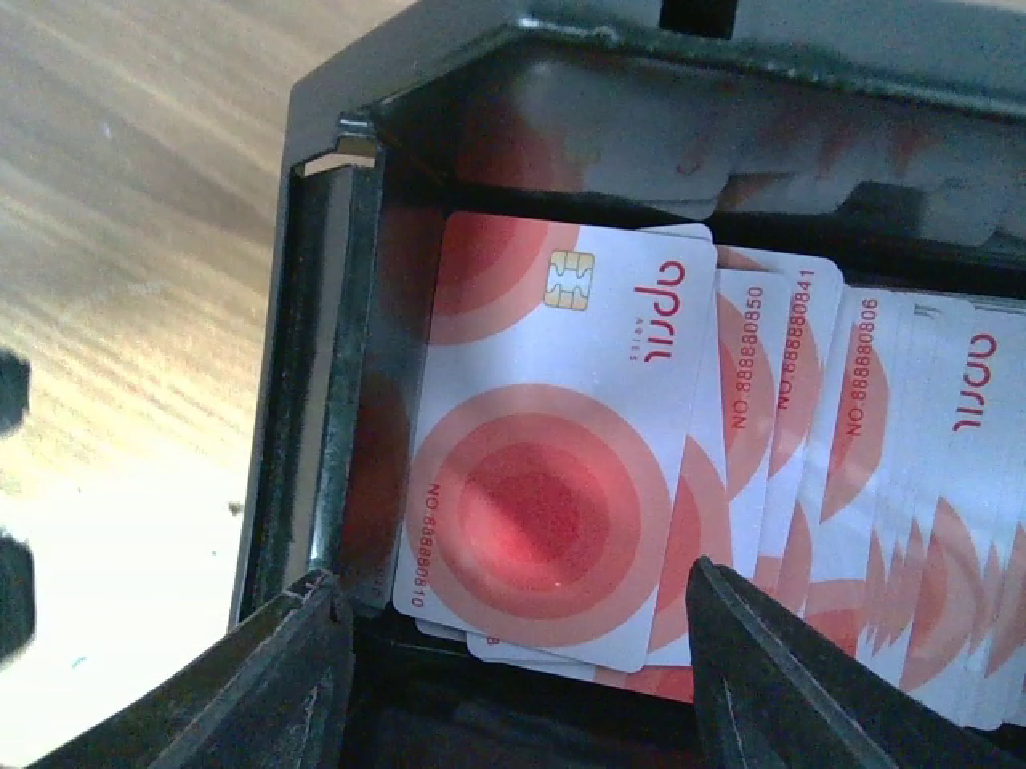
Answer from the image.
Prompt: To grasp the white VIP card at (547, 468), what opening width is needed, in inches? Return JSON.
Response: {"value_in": 2.0}

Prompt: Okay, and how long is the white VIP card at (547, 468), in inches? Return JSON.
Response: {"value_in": 3.2}

